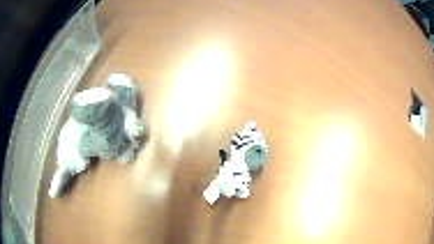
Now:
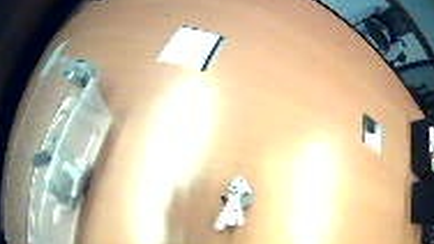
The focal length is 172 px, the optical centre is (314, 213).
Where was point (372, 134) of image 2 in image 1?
[417, 115]
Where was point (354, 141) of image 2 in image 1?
[398, 118]
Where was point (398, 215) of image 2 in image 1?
[428, 213]
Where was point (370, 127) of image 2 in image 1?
[415, 108]
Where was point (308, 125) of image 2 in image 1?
[351, 82]
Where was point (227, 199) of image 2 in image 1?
[227, 154]
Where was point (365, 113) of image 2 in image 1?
[413, 90]
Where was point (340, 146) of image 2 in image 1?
[385, 118]
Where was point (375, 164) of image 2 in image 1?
[416, 150]
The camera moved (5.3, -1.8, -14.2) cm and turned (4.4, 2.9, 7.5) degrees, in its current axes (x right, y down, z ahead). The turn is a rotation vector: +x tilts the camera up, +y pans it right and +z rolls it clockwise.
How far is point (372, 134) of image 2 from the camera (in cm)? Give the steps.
Match in image 1: (417, 115)
Lens distortion: too large to triangulate
Depth: about 76.6 cm
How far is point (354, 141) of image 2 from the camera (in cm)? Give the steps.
Match in image 1: (398, 118)
Lens distortion: too large to triangulate
Depth: about 68.2 cm
